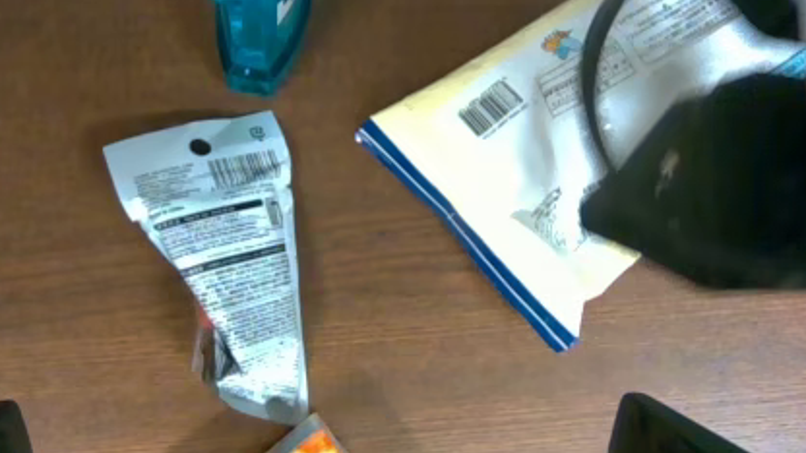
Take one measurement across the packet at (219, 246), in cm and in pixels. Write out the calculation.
Actual size ≈ 13.2 cm
Edge pixels: (189, 125), (262, 416)
Apparent size = sqrt((262 - 189)^2 + (416 - 125)^2) = 300 px
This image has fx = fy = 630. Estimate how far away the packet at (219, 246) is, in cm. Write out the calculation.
Distance from the camera = focal length * actual size / apparent size = 630 * 13.2 / 300 = 27.7 cm
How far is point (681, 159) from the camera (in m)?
0.208
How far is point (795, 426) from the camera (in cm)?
31.0
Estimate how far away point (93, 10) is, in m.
0.296
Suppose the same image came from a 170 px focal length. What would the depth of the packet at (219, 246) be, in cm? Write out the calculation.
Distance from the camera = focal length * actual size / apparent size = 170 * 13.2 / 300 = 7.5 cm
